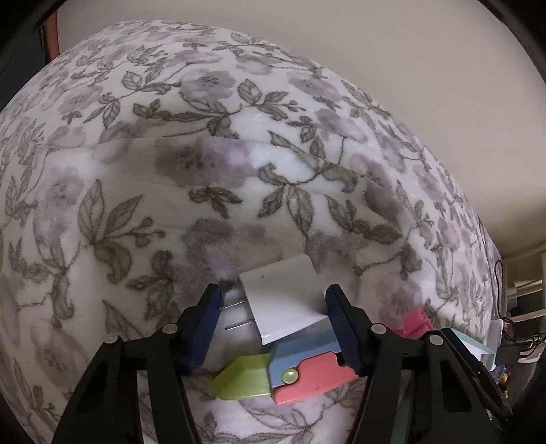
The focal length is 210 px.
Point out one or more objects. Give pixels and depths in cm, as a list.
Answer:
- white wall charger (283, 301): 10.8 cm

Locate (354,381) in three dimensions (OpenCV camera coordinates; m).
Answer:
(0.065, 0.118, 0.128)

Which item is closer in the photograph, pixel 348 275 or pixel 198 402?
pixel 198 402

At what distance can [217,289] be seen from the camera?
11.0 cm

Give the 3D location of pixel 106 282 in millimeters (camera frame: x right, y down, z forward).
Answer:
(-107, 31, 102)

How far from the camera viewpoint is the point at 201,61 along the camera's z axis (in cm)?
18.8

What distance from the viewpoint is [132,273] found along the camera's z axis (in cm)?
11.0

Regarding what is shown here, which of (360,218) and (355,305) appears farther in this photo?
(360,218)

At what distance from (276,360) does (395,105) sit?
402 millimetres

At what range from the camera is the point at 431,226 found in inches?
8.18

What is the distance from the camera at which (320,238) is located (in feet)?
0.509

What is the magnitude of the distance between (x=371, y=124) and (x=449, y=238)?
19.3 cm

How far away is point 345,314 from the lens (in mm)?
87

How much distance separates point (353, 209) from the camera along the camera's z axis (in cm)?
16.9

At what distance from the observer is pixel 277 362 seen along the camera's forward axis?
0.342 feet

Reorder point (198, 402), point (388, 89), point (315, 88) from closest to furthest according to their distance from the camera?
point (198, 402) < point (315, 88) < point (388, 89)

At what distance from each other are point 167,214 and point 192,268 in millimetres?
41

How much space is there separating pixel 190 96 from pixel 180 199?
119 millimetres
